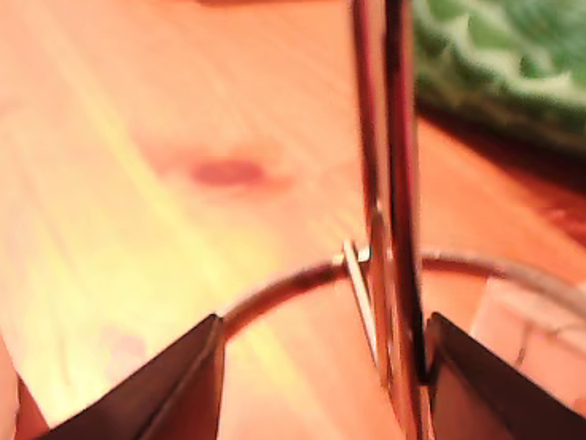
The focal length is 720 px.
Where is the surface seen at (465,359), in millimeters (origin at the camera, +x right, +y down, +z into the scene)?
(27, 21, 111)

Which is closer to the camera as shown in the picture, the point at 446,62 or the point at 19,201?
the point at 446,62

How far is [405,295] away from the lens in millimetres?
115

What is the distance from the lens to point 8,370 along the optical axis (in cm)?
19.9

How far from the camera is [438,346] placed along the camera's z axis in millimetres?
119

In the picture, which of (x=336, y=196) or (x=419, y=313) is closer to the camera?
(x=419, y=313)

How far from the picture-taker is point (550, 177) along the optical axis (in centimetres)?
24.2

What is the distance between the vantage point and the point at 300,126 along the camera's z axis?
28.3 cm

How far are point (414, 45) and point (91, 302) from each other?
0.14 m

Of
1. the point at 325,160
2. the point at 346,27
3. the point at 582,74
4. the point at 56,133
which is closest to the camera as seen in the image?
the point at 582,74

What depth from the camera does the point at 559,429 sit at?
9.0 cm

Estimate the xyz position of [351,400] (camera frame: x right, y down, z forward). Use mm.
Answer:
(15, 46, 187)

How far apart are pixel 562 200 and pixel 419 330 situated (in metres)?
0.13

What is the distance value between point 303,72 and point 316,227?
0.10 metres

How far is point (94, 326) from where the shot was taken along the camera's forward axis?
220 millimetres

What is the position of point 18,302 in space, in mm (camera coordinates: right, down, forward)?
(-86, 26, 232)

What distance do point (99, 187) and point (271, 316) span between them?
0.10 meters

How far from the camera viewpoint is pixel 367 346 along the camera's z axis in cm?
19.9

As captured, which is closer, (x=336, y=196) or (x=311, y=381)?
(x=311, y=381)

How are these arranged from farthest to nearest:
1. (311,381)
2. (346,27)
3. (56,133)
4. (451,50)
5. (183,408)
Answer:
1. (346,27)
2. (56,133)
3. (451,50)
4. (311,381)
5. (183,408)

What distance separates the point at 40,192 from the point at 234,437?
13.6 cm

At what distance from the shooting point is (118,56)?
1.141ft

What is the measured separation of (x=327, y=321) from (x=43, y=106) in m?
0.18
